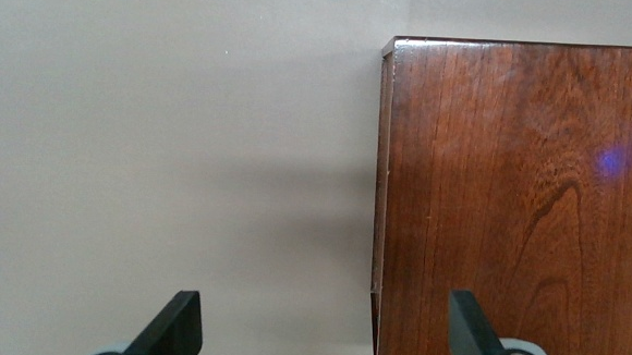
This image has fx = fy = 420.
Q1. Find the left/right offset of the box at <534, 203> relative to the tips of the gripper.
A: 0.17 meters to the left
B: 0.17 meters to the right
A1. B

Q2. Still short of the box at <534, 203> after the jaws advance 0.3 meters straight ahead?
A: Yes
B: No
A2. B

